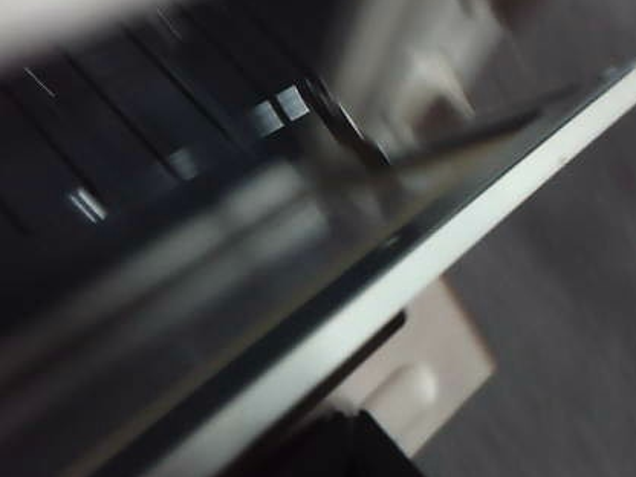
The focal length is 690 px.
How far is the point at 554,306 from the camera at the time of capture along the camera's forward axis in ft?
1.129

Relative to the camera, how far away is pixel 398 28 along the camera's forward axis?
22.1 centimetres

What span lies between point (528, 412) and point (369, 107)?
16.0cm

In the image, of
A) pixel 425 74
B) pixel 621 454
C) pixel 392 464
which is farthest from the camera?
pixel 621 454

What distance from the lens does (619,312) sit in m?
0.349

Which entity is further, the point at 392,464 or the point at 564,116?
the point at 564,116

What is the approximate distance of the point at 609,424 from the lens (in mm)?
318

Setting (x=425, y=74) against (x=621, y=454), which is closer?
(x=425, y=74)

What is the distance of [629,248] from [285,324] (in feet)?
1.042

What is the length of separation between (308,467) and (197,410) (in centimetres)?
1.8

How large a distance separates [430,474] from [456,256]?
20.5cm

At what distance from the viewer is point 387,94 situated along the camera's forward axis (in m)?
0.260

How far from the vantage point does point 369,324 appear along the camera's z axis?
0.103 m

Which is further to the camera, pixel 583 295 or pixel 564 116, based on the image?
pixel 583 295

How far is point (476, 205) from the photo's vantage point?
4.57 inches

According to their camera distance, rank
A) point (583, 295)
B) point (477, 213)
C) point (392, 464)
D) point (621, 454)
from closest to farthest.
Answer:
point (392, 464) → point (477, 213) → point (621, 454) → point (583, 295)

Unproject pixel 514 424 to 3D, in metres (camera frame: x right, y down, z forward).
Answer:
(0.089, 0.085, 0.310)

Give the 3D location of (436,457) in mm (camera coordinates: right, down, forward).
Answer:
(51, 95, 296)

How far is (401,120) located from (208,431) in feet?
0.695

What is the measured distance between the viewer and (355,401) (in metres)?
0.285

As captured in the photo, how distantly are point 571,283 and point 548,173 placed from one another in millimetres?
244

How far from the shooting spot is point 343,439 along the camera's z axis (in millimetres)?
108

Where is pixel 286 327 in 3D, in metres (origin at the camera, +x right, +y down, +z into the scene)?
(-0.005, 0.013, 0.104)
